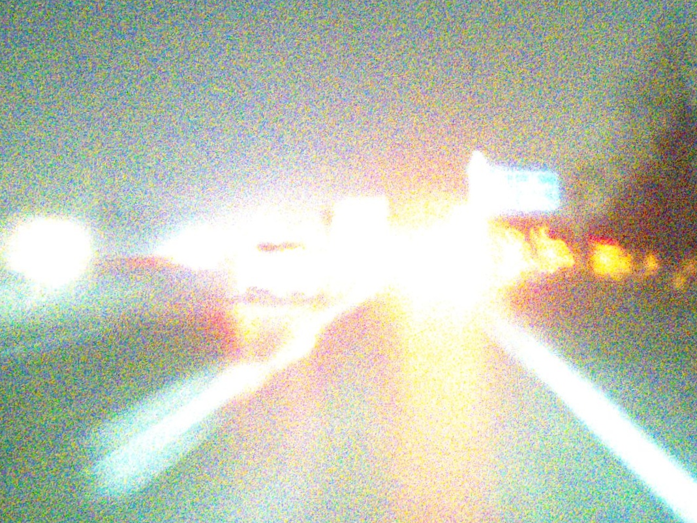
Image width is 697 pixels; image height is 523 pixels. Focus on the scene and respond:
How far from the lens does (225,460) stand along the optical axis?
777 centimetres

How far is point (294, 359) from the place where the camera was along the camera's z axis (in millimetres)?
14324

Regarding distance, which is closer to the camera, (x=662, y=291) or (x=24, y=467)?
(x=24, y=467)

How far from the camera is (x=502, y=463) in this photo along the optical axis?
7528 mm

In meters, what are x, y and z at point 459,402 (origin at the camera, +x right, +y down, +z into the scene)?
(1.10, 1.33, 10.40)

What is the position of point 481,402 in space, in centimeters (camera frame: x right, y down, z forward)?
(134, 135, 1056)

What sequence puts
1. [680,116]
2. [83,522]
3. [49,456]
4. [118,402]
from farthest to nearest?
1. [680,116]
2. [118,402]
3. [49,456]
4. [83,522]

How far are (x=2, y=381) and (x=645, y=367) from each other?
26.5ft

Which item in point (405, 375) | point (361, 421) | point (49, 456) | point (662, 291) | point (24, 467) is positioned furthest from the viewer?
point (662, 291)

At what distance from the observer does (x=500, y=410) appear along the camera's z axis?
392 inches

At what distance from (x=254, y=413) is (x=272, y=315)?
17048 mm

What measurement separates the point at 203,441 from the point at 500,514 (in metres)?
3.28

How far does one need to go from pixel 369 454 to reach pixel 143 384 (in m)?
4.87

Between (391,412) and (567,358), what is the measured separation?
17.5 feet

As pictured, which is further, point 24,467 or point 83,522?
point 24,467

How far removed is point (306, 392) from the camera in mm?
10993

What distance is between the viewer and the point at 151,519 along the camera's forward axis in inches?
240

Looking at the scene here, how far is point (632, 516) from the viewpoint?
6.10 metres

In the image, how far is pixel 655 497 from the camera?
21.6ft

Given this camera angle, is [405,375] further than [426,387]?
Yes

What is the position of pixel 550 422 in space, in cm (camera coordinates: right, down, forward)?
(185, 141, 957)

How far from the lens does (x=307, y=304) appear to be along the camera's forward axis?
26926 mm

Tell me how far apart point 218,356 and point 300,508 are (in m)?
8.43
